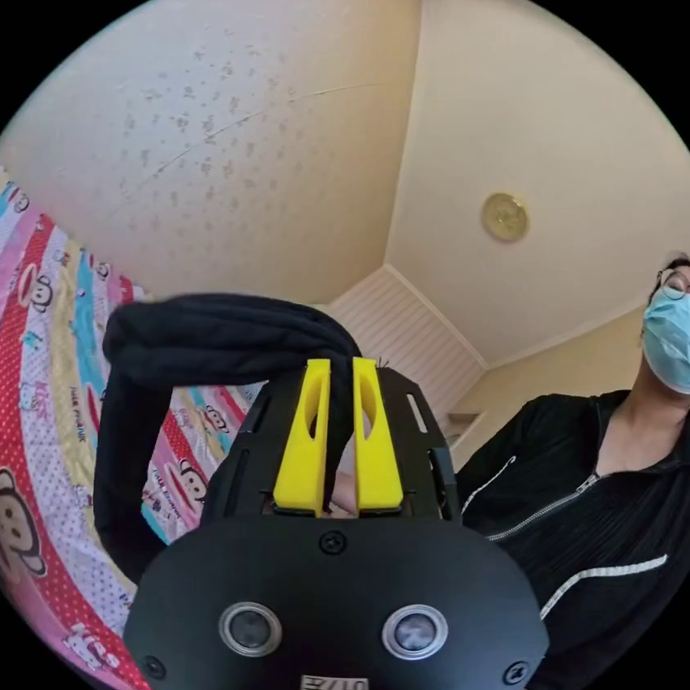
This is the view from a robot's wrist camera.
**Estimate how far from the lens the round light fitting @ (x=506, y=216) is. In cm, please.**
148

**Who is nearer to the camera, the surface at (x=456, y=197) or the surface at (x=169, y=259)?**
surface at (x=169, y=259)

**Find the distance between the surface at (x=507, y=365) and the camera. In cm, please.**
268

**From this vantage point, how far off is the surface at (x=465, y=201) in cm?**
171

